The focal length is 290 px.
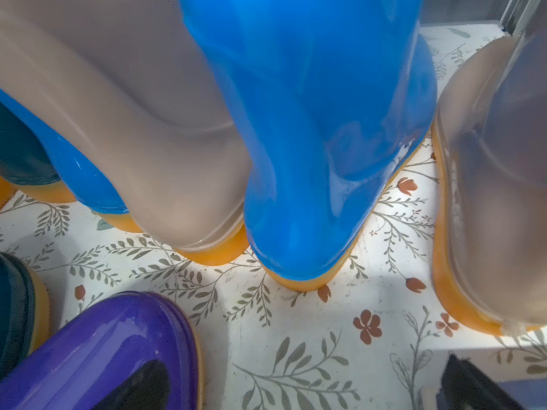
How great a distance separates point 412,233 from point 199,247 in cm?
13.9

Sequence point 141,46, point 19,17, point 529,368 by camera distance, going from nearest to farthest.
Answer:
point 19,17, point 141,46, point 529,368

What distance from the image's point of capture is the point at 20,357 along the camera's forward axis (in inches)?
6.39

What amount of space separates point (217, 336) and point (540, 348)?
182 millimetres

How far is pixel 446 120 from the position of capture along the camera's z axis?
0.702 feet

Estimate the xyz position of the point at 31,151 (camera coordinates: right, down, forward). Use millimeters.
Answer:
(-148, -31, 202)

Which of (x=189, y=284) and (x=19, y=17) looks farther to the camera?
(x=189, y=284)

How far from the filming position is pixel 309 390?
0.148m

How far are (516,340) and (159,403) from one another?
0.179m

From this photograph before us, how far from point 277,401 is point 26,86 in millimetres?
154

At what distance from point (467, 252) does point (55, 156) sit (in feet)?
0.714

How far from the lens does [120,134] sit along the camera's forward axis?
10.8 cm

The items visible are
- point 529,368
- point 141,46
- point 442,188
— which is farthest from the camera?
point 442,188

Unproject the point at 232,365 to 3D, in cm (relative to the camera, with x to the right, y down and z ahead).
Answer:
(-2.1, 8.2, 16.1)

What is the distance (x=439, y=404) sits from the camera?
0.399ft

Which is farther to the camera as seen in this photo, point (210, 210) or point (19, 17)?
point (210, 210)

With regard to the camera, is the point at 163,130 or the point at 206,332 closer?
the point at 163,130

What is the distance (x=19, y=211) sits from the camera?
241 millimetres

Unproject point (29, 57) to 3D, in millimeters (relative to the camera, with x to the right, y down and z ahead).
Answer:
(-60, -35, 82)

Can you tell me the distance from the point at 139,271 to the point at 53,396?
80mm

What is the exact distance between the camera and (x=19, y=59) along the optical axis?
82 mm

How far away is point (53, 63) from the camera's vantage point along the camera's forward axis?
0.085m

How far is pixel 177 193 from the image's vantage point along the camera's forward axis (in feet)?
0.456
